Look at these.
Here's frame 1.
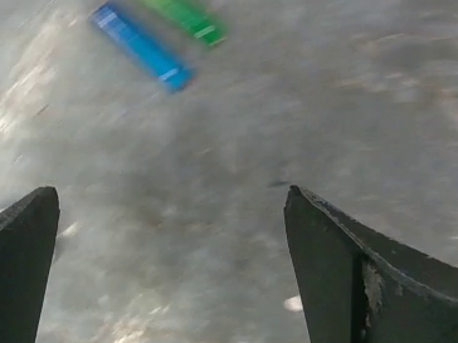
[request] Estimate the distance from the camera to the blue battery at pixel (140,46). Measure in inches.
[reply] 7.1 inches.
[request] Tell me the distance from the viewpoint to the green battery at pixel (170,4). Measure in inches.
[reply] 7.0 inches.
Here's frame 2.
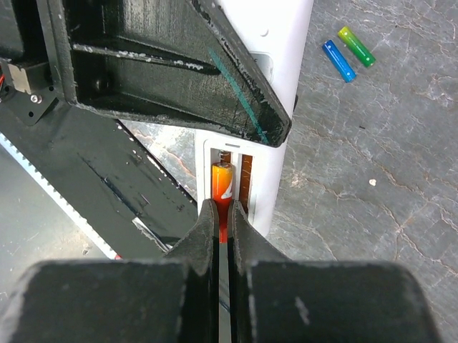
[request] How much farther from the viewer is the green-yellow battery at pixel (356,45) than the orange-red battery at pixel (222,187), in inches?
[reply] 4.5 inches.
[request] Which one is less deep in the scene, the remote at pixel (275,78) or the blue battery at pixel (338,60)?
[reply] The remote.
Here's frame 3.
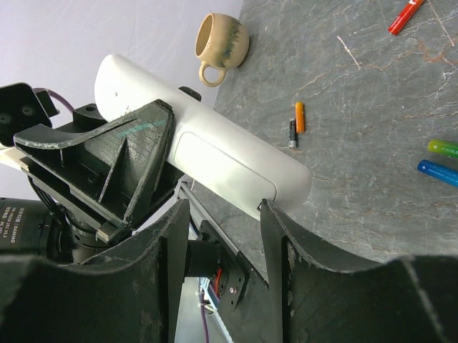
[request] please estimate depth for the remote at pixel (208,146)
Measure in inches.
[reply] 5.9 inches.
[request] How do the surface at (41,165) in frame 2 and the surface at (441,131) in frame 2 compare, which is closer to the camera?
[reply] The surface at (441,131) in frame 2.
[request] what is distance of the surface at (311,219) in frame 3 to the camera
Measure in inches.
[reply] 13.0 inches.
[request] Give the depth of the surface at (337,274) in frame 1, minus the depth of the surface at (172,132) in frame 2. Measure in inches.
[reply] -7.6 inches.
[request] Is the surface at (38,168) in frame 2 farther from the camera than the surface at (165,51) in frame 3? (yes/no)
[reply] No.
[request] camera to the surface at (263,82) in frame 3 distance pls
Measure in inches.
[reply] 19.1 inches.
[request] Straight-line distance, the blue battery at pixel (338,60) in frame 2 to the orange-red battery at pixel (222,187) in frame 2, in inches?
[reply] 7.7 inches.
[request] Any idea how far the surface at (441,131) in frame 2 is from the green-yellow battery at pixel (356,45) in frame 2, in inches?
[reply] 4.5 inches.
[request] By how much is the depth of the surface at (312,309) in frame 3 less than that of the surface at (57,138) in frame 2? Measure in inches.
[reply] 10.3 inches.
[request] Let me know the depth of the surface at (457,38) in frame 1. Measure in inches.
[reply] 7.9 inches.
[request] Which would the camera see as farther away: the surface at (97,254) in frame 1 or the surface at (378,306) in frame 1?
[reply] The surface at (97,254) in frame 1.
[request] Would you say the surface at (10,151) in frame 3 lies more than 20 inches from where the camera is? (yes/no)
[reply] No.
